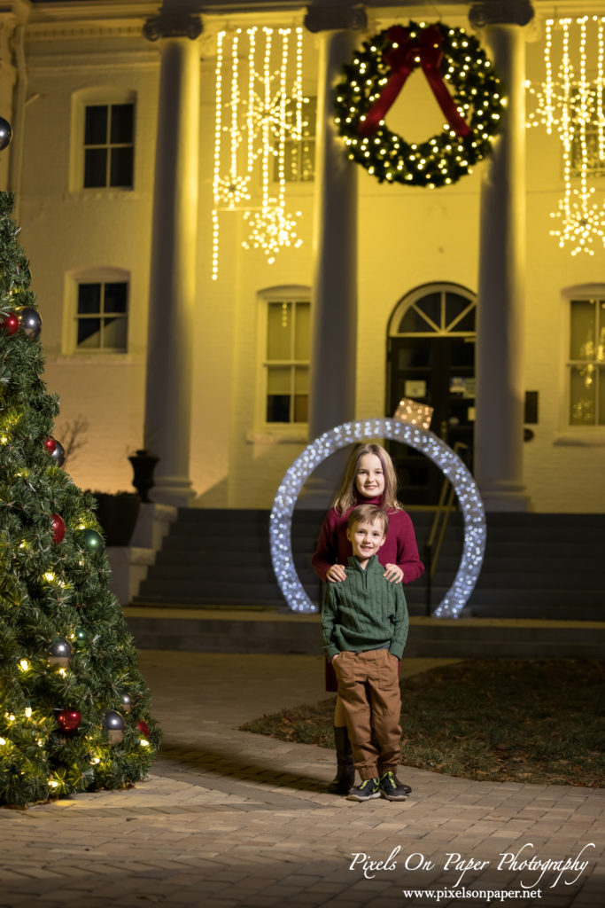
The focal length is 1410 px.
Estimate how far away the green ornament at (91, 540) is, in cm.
673.0
